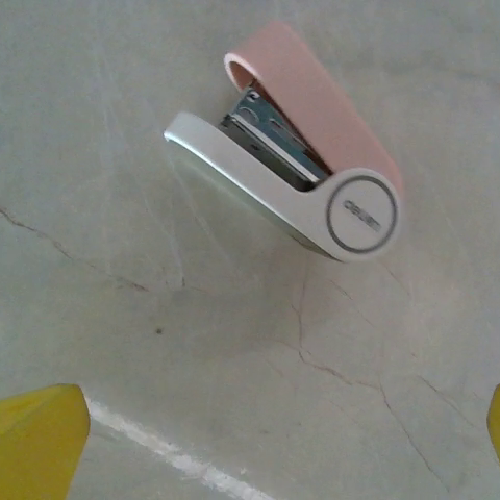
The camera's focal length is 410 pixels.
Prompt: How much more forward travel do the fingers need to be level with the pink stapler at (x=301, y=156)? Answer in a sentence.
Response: Projected onto the approach axis, the distance from the fingertips to the pink stapler at (x=301, y=156) comes to 1.5 in.

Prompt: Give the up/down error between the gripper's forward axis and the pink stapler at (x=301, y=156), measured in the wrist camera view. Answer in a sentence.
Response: In the wrist view, the vertical jog that puts the tool tip in line with the pink stapler at (x=301, y=156) is 1.9 in up.

